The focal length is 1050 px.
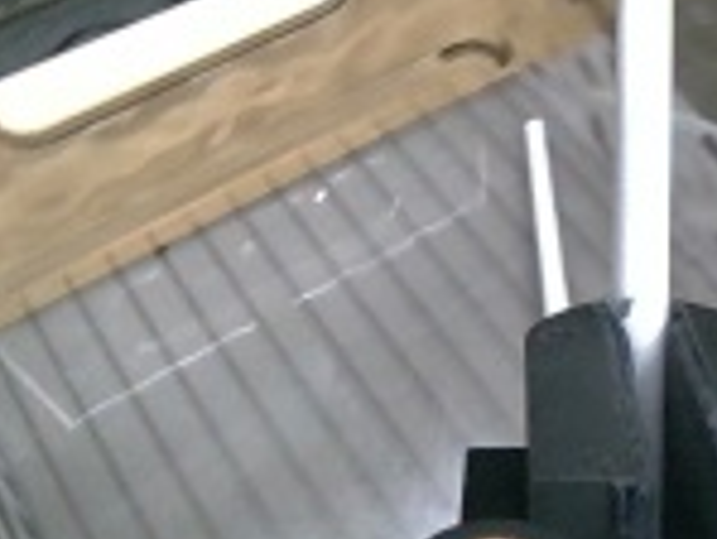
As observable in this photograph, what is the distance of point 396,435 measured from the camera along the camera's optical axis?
0.221m

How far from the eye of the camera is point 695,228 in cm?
23.0

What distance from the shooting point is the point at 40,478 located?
9.02 inches

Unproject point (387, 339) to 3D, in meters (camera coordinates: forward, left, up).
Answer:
(0.234, -0.007, -0.016)

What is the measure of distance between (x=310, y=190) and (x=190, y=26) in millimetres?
45

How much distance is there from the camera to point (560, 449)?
0.080 metres

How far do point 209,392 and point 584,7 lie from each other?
0.121m

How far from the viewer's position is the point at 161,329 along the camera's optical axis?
245mm

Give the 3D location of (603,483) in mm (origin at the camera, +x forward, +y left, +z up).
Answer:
(75, -18, -16)

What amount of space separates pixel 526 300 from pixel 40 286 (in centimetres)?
11.1

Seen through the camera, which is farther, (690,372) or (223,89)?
(223,89)

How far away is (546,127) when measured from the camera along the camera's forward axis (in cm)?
26.0

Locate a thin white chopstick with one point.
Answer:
(637, 40)

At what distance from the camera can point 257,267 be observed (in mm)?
250

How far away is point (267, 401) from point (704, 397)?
15.4cm

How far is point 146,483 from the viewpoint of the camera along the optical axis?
8.85 inches

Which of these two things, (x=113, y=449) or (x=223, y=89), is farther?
(x=223, y=89)

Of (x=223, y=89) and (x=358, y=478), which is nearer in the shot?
(x=358, y=478)
